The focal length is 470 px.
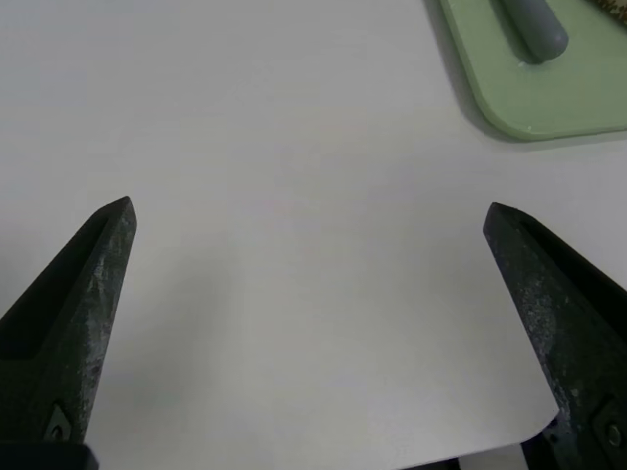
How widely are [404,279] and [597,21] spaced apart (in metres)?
0.249

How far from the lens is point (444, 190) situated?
292 millimetres

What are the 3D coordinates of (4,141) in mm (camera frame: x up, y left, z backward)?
(55, 181, -260)

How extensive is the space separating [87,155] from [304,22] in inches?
6.56

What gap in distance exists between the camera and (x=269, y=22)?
313mm

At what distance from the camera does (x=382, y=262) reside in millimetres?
271

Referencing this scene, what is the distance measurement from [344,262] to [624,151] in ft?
0.665

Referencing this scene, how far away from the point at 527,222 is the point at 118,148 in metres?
0.232

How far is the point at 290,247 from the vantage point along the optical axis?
10.45 inches

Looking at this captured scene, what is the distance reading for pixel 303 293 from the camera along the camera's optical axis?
258mm

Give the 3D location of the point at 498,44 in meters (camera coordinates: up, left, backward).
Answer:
(0.131, -0.127, -0.333)

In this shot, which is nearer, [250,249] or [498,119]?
[250,249]

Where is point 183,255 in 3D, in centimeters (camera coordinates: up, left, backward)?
(-1.1, 7.2, -25.5)

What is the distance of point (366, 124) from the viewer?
0.978 feet

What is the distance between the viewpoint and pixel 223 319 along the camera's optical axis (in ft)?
0.811

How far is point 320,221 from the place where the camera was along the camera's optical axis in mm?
273

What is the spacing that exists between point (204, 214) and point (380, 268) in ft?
0.342

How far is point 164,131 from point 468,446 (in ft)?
0.793

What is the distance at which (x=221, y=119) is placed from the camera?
0.934ft

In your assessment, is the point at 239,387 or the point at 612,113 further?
the point at 612,113

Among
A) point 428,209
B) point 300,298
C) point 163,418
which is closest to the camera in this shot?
point 163,418

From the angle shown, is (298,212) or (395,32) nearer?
(298,212)

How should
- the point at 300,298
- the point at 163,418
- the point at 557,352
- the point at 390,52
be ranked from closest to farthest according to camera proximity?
the point at 557,352 < the point at 163,418 < the point at 300,298 < the point at 390,52
